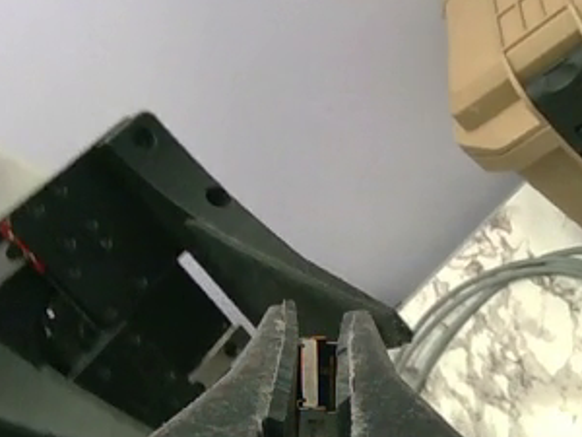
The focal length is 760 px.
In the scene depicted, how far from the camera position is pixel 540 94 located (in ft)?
1.61

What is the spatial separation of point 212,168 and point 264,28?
0.15m

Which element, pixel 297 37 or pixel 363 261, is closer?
pixel 297 37

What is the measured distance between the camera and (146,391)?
25.9 cm

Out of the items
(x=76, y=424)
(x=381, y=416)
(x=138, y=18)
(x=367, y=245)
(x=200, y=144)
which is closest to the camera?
(x=381, y=416)

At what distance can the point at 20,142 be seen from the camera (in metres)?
0.73

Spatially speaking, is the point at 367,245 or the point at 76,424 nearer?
the point at 76,424

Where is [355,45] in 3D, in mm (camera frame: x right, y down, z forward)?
(63, -166, 734)

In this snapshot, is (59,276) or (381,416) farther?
(59,276)

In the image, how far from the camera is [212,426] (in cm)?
9.1

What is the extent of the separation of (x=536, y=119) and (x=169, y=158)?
0.32 m

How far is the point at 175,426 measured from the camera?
0.09m

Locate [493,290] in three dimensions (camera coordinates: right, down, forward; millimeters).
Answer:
(195, 69, 717)

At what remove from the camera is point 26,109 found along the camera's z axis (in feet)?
2.36

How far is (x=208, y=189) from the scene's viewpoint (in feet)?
0.86

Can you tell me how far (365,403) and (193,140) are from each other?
0.67m

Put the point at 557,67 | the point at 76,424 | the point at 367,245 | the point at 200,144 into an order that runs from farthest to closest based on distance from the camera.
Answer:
the point at 367,245 > the point at 200,144 > the point at 557,67 > the point at 76,424

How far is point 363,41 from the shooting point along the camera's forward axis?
2.404 ft

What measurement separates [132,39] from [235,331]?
481 mm

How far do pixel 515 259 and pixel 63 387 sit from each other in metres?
0.58

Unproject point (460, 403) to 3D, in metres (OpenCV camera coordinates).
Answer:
(0.153, 0.166, 0.671)

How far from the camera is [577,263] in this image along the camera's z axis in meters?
0.65

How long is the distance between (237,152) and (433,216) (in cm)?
22.7
